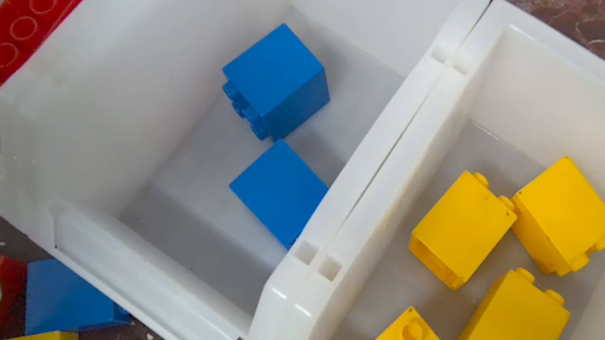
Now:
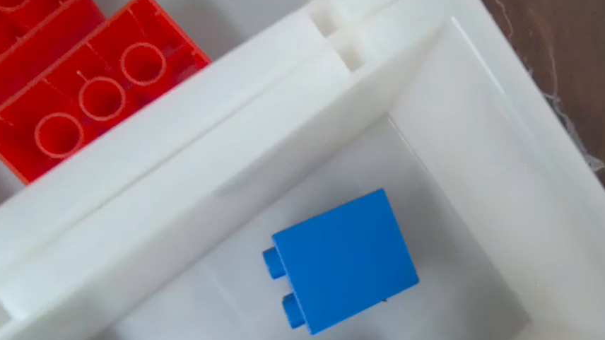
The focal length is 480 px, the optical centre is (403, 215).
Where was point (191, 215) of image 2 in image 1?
[150, 16]
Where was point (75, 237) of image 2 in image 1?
[92, 34]
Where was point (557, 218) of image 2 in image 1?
out of view
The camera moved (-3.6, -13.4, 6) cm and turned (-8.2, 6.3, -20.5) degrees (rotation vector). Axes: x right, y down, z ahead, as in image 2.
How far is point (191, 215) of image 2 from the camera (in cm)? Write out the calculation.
Match in image 1: (150, 16)
Lens distortion: small, but non-square pixels can throw off triangulation
Estimated depth: about 10.6 cm
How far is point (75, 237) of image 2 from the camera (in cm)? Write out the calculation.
Match in image 1: (92, 34)
Lens distortion: small, but non-square pixels can throw off triangulation
Estimated depth: about 9.7 cm
